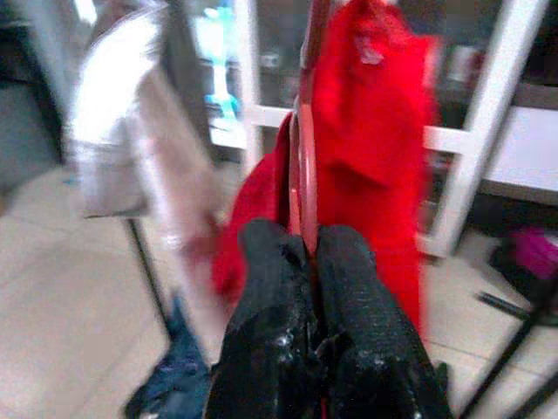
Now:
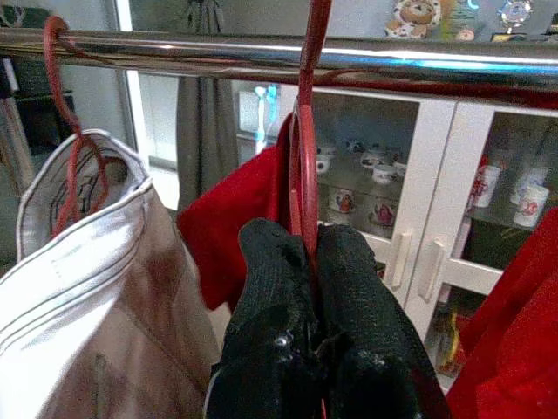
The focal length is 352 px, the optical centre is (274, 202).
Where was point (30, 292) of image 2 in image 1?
[121, 55]
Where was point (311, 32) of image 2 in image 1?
on the gripper
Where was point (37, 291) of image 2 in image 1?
[124, 54]
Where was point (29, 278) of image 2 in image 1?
[118, 50]
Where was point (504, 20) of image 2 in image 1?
out of view
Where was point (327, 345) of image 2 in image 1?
on the gripper
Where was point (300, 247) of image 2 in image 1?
on the gripper
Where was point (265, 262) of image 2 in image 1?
on the gripper
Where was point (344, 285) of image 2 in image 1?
on the gripper
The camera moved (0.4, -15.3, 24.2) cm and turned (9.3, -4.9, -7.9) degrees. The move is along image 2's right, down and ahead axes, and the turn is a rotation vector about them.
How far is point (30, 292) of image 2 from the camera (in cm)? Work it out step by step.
Match in image 1: (121, 55)
Lens distortion: small
Corrected for the turn = (121, 55) rotated by (-9.3, 4.9, 7.9) degrees = (179, 106)
Shift in y = 106 - 292 = -186 px
Pixels from centre = 106 - 202 = -96 px
Depth = (focal length × move down - pixels from centre × move ahead) / shift = (352 × (-15.3) - (-96) × 24.2) / (-186) = (-5385.6 - (-2323.2)) / (-186) = -3062.4 / (-186) = 16.5 cm
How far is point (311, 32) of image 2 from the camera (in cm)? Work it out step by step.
Match in image 1: it moves with the camera, so can't triangulate
Depth ≈ 9.9 cm
